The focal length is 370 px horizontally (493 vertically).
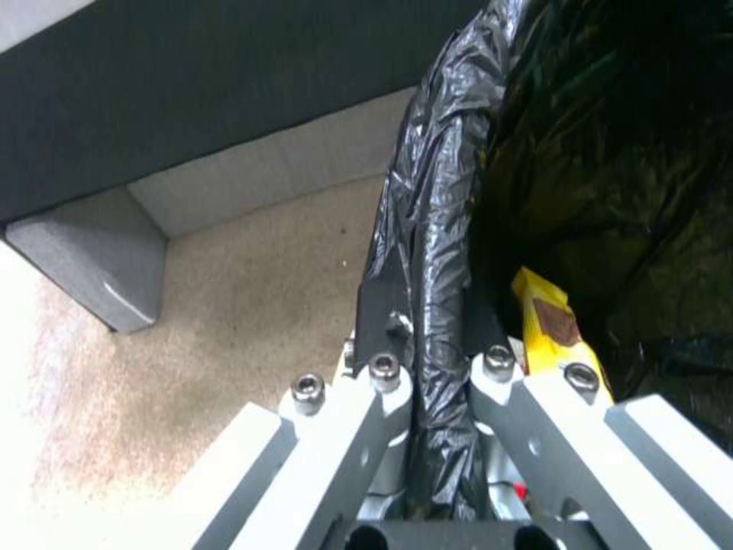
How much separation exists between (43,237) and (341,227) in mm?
351

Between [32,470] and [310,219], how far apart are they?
454 millimetres

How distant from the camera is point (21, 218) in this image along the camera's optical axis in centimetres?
36.6

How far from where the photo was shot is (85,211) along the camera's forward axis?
1.379 ft

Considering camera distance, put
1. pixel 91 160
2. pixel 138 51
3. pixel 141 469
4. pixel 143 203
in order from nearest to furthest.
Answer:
1. pixel 138 51
2. pixel 91 160
3. pixel 141 469
4. pixel 143 203

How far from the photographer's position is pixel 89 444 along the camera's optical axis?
49.1cm

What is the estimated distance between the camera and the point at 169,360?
1.719 feet

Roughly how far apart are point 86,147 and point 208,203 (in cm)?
24.7

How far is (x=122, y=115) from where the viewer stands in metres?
0.306

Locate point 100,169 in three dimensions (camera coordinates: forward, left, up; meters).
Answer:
(0.341, 0.248, 0.078)

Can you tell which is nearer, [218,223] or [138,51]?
[138,51]

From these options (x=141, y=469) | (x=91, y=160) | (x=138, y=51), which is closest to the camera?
(x=138, y=51)

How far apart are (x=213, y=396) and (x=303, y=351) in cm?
12.7

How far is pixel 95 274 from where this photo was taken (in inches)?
17.40

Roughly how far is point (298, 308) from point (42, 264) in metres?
0.294

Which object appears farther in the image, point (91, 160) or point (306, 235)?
point (306, 235)

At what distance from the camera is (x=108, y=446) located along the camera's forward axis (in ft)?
1.592

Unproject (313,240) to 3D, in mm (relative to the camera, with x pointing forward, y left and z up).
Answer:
(561, 79, 47)

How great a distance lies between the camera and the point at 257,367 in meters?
0.494

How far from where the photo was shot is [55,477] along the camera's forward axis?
0.480 m

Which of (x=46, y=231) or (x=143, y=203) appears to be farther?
(x=143, y=203)

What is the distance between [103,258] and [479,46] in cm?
48.6

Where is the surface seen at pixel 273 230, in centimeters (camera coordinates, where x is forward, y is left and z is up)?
(58.3, 14.5, 6.0)
